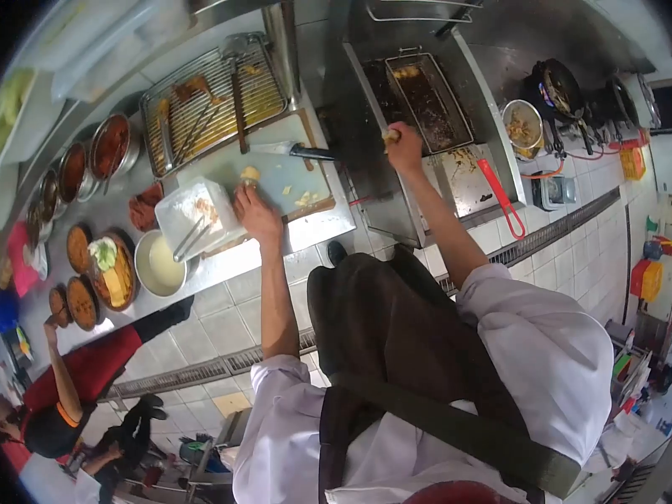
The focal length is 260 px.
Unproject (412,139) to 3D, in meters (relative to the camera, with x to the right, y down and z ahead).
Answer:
(0.149, -0.229, 0.470)

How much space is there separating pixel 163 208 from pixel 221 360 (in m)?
1.52

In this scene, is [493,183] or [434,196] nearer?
[434,196]

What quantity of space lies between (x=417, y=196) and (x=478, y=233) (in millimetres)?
1339

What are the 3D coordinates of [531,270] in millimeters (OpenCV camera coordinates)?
(1536, 136, 1615)

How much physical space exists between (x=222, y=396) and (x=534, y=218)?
9.210ft

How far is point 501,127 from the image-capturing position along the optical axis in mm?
591

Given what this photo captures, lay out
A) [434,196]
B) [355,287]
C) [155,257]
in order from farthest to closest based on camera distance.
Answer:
[155,257], [355,287], [434,196]

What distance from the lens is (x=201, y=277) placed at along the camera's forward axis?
635 mm

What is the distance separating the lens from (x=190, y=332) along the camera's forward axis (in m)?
1.53

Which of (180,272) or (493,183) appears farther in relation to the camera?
(180,272)

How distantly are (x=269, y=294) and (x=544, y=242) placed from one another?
2177 mm

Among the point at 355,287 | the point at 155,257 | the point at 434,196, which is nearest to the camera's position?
the point at 434,196

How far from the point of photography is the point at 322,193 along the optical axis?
608mm

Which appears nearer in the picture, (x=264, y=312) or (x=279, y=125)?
(x=264, y=312)

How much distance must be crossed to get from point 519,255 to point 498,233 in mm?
300

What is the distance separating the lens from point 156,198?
563mm

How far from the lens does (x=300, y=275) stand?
58.50 inches

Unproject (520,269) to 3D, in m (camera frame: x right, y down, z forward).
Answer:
(1.401, 0.121, 1.606)

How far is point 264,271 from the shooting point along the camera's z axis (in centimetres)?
52.5

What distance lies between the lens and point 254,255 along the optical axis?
2.345ft

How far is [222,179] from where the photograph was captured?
58.3cm

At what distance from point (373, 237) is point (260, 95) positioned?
1.08m
